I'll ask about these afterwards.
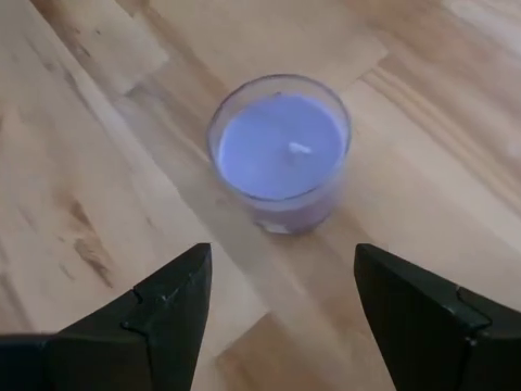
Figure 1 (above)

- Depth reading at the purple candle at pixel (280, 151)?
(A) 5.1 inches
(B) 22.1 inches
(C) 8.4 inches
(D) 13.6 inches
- (A) 5.1 inches
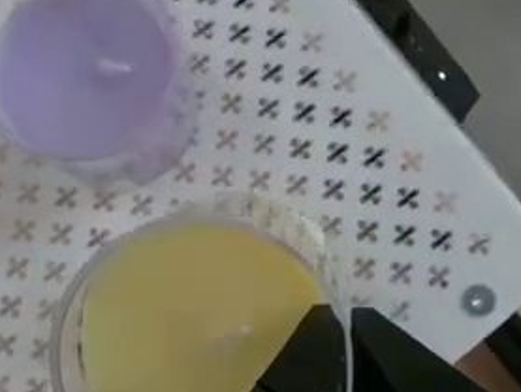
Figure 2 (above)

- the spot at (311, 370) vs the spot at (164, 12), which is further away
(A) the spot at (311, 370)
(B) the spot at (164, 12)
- (B) the spot at (164, 12)
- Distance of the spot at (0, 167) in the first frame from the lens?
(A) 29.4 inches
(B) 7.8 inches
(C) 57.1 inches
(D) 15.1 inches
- (B) 7.8 inches
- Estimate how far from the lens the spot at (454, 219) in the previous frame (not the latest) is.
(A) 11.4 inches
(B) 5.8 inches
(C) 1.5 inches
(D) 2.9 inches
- (B) 5.8 inches
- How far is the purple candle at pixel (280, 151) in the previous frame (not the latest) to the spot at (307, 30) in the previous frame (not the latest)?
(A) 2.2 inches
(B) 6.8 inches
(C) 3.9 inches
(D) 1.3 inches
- (C) 3.9 inches
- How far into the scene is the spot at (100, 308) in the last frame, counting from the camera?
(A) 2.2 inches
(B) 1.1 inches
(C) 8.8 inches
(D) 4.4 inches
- (D) 4.4 inches
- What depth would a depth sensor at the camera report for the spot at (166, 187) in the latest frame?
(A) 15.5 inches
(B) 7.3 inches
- (B) 7.3 inches
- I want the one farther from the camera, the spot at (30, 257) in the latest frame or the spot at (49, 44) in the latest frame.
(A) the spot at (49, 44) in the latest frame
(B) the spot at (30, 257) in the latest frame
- (B) the spot at (30, 257) in the latest frame
